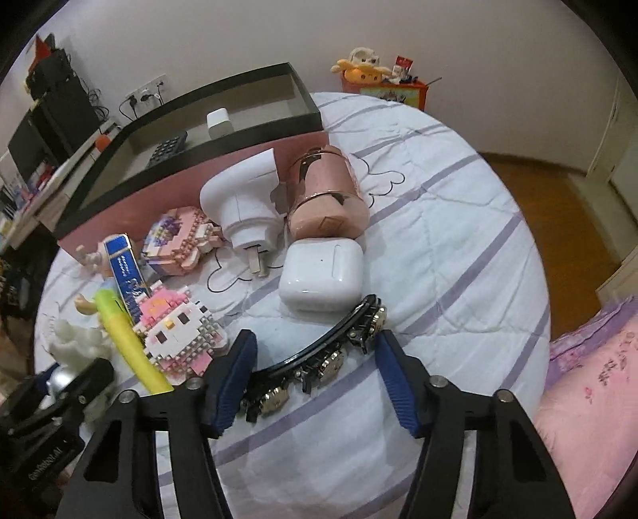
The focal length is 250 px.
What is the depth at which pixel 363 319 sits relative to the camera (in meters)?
0.11

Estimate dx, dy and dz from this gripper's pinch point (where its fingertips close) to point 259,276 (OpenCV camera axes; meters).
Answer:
(-0.034, -0.035, 0.016)

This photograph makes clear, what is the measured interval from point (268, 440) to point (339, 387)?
1.70 inches

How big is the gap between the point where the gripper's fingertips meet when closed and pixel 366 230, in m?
0.07

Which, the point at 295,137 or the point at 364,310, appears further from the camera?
the point at 295,137

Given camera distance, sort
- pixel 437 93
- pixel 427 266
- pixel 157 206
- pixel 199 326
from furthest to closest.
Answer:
pixel 437 93 > pixel 157 206 > pixel 427 266 > pixel 199 326

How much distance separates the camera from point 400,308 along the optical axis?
0.12m

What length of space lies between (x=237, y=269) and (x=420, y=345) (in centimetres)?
11.5

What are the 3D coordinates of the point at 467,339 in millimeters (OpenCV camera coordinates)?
(80, 34, 107)

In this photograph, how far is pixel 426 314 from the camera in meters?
0.12

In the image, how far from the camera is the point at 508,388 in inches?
3.45

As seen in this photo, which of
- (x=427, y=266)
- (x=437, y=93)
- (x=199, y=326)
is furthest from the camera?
(x=437, y=93)

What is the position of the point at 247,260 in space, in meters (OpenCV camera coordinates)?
(-0.043, -0.008, 0.153)

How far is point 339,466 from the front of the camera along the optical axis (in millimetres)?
85

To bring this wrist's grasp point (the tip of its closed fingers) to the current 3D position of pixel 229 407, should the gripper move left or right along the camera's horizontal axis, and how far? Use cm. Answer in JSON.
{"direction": "left", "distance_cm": 3.2}

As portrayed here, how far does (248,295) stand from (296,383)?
0.06 metres

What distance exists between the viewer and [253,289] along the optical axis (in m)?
0.14

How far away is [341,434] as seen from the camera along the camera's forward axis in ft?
0.31

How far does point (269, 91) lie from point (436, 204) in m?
0.29

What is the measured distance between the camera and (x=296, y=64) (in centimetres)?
78.6

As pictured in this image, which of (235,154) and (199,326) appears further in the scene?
(235,154)

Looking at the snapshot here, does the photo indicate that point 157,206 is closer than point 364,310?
No

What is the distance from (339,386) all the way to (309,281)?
0.05m

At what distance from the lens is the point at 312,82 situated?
0.87 meters

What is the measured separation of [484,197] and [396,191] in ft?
0.25

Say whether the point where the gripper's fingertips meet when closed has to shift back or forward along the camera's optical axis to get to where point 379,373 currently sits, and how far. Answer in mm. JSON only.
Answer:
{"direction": "back", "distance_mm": 23}

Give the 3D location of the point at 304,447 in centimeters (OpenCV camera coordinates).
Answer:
(-0.5, 7.9, 9.2)
